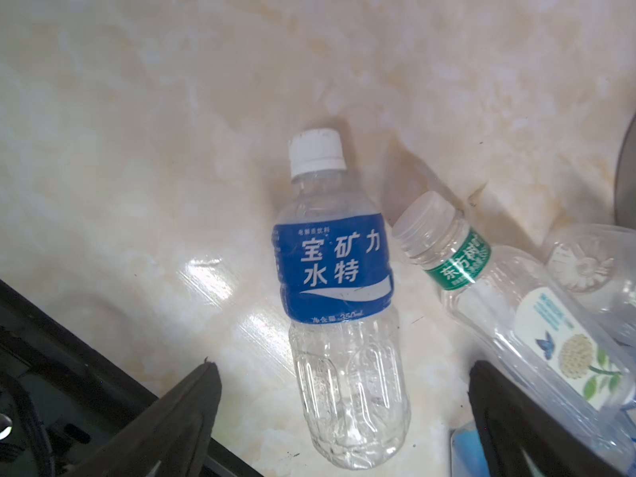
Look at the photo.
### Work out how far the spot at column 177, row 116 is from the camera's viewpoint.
16.7 centimeters

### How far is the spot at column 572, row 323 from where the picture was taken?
14.1 centimeters

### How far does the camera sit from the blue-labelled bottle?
12.4 centimeters

